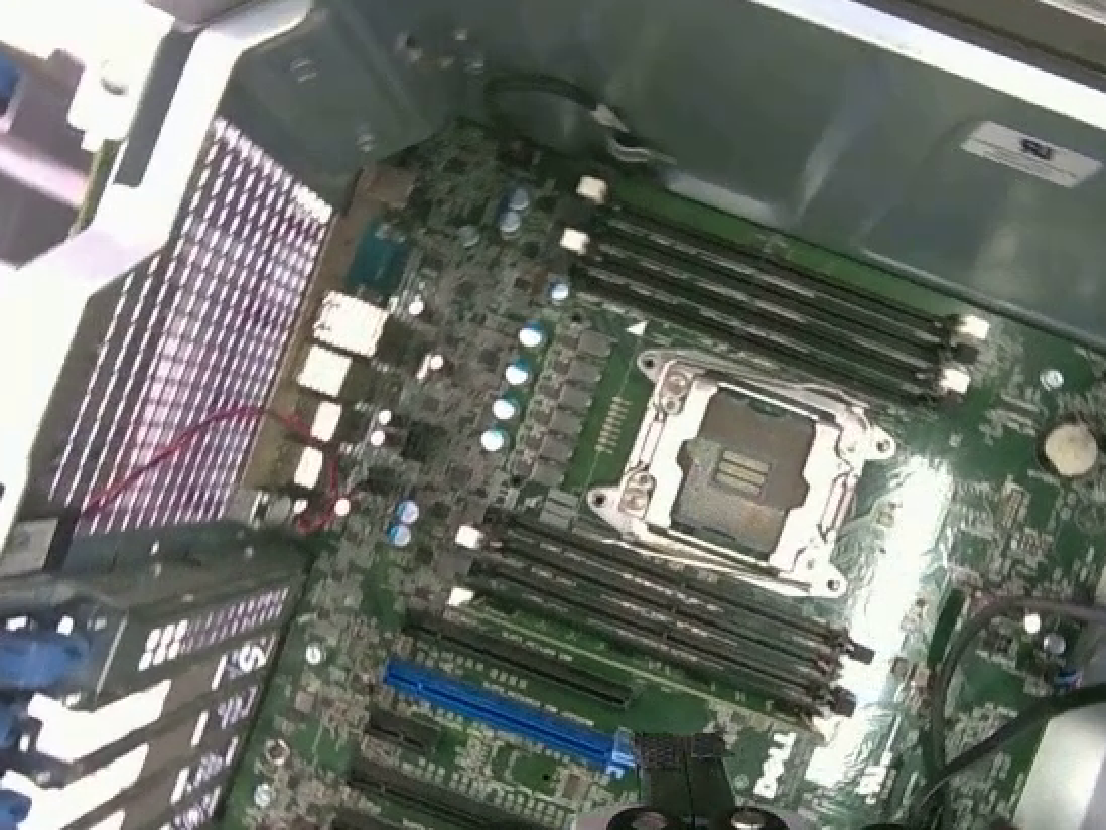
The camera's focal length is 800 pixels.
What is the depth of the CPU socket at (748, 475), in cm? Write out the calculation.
Real size ≈ 8.4 cm
Opposite edges: (636, 442), (850, 505)
Size in pixels = sqrt((850 - 636)^2 + (505 - 442)^2) = 223 px
Depth = focal length * real size / size in pixels = 800 * 8.4 / 223 = 30.1 cm
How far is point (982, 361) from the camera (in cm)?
30.4
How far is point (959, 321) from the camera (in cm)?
29.0
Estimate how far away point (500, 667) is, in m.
0.30
